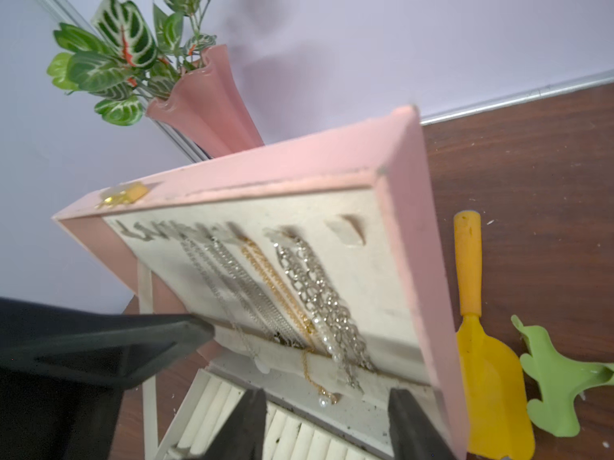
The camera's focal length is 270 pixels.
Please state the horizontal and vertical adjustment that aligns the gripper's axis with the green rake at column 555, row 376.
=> right by 17.5 cm and down by 8.4 cm
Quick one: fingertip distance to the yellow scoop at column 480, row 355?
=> 19.4 cm
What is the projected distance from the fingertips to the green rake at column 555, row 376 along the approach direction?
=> 7.6 cm
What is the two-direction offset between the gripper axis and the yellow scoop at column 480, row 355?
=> right by 13.6 cm and down by 9.2 cm
